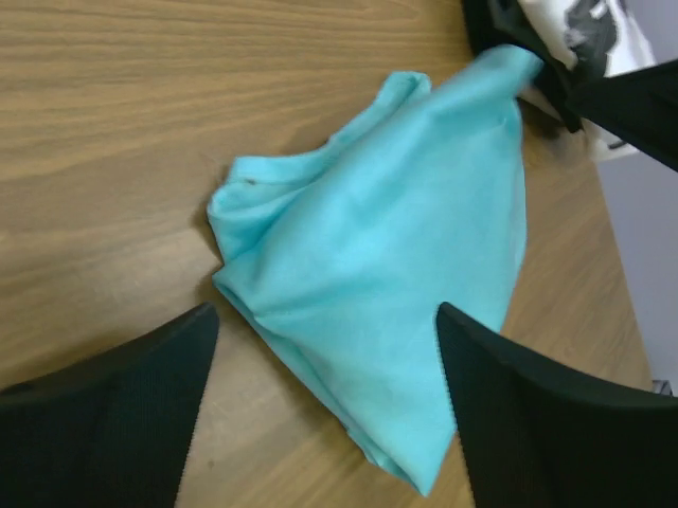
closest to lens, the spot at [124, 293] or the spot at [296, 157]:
spot at [124, 293]
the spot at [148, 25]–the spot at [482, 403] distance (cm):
22.5
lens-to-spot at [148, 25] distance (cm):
20.4
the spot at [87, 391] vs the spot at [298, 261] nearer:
spot at [87, 391]
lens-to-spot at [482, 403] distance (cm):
10.1
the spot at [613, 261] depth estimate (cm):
60.9
